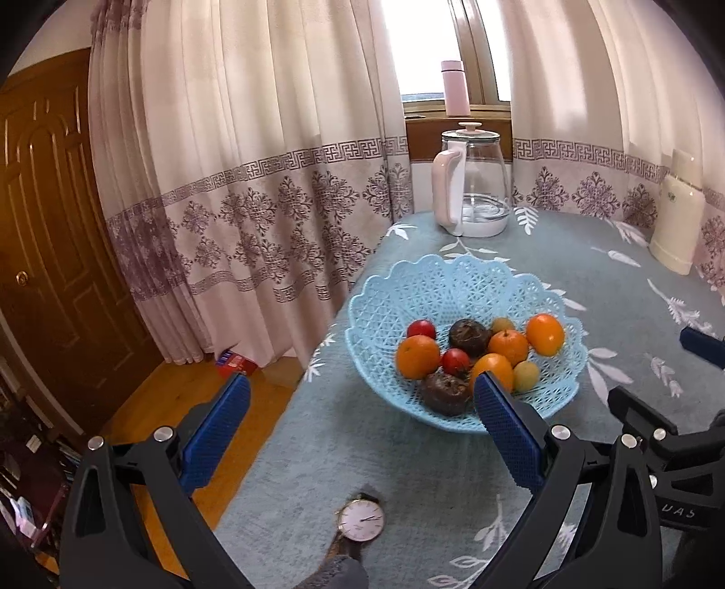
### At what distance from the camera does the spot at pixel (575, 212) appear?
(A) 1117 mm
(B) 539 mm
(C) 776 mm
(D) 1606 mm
B

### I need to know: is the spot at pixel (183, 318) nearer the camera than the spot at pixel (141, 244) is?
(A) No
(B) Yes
A

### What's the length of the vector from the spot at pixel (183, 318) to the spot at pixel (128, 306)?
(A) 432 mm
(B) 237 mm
A

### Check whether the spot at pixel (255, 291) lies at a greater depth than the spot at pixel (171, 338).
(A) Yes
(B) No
B

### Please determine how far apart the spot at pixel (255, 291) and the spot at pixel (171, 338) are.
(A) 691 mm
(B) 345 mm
A

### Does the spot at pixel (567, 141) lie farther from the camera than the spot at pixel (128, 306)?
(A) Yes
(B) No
B

